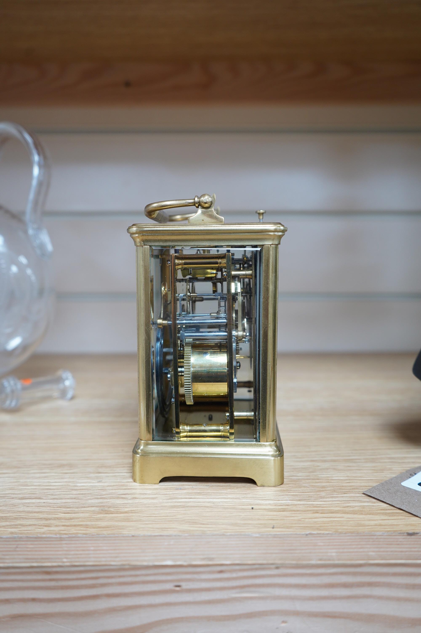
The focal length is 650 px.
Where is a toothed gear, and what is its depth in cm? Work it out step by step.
Location: (188, 373)
Opposite edges: (187, 338), (188, 404)
Apparent size = sqrt((188 - 187)^2 + (404 - 338)^2) = 66 px
True size ≈ 3.3 cm
Distance from the camera = focal length * true size / apparent size = 650 * 3.3 / 66 = 32.5 cm
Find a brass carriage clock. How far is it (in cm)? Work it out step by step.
Location: (206, 345)
Opposite edges: (201, 196), (211, 475)
Apparent size = sqrt((211 - 201)^2 + (475 - 196)^2) = 279 px
True size ≈ 13.9 cm
Distance from the camera = focal length * true size / apparent size = 650 * 13.9 / 279 = 32.4 cm
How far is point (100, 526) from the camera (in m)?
0.284
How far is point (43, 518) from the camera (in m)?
0.292
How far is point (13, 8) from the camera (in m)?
0.432
